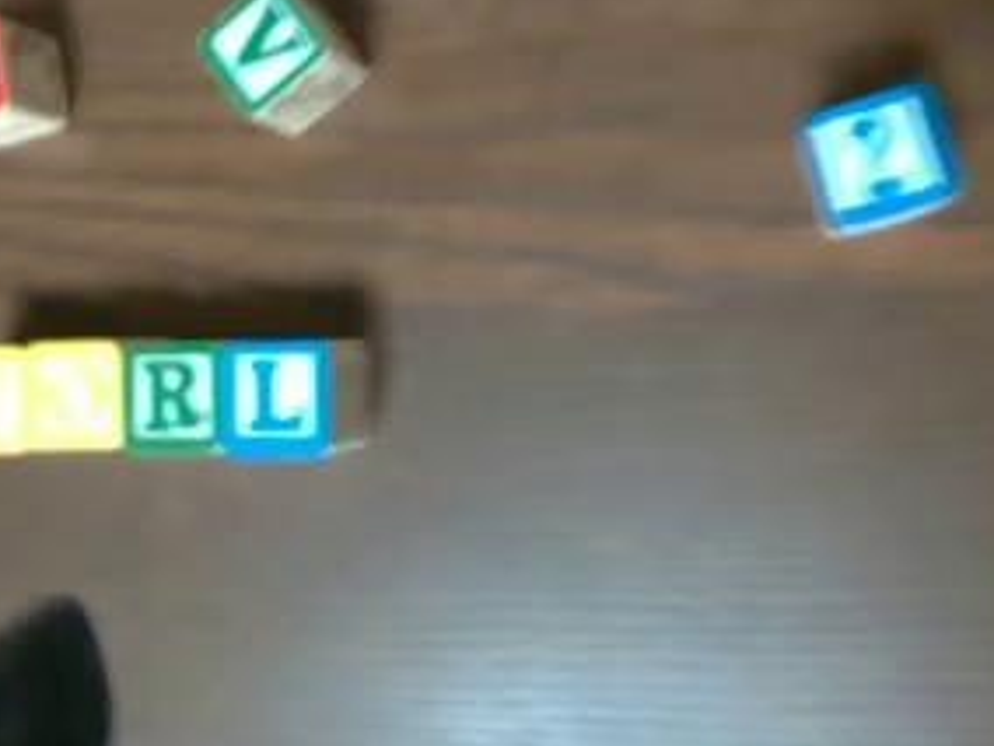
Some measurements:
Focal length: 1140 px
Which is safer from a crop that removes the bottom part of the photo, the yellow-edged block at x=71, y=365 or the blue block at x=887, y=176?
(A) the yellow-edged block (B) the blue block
(B)
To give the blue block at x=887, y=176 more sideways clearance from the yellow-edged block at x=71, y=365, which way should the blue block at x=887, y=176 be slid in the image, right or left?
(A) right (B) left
(A)
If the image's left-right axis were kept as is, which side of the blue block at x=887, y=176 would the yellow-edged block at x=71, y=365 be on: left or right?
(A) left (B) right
(A)
